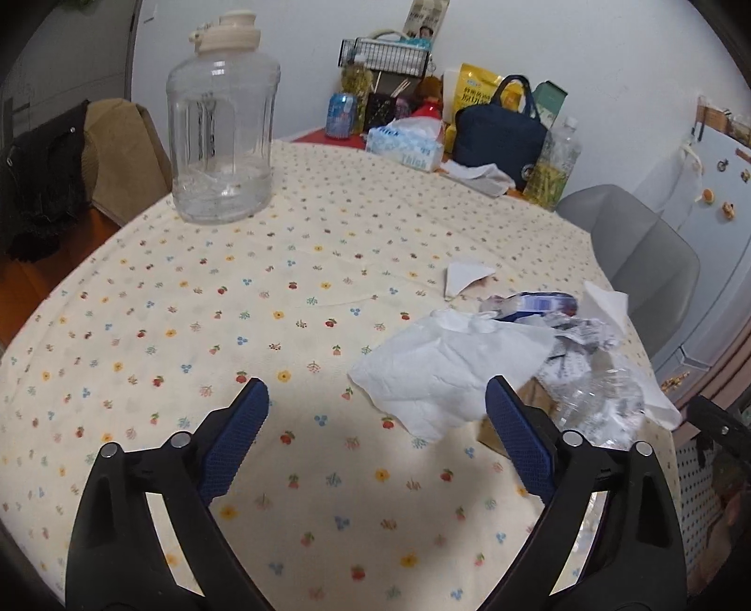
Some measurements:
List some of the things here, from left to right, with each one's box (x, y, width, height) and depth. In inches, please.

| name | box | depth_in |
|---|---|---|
| clear plastic jug | [167, 11, 113, 212] | 7.2 |
| blue can | [325, 93, 32, 46] | 21.6 |
| plastic bottle | [341, 55, 32, 79] | 22.6 |
| white tissue | [349, 310, 204, 131] | 6.0 |
| tissue pack | [366, 125, 78, 47] | 18.7 |
| white tissue | [388, 117, 54, 24] | 18.7 |
| white tissue | [441, 160, 74, 37] | 22.5 |
| white tissue | [444, 260, 52, 39] | 9.9 |
| navy blue bag | [452, 75, 95, 116] | 21.2 |
| yellow pouch | [452, 63, 71, 61] | 23.2 |
| plastic bottle | [524, 117, 58, 94] | 17.7 |
| white tissue | [577, 281, 51, 59] | 6.4 |

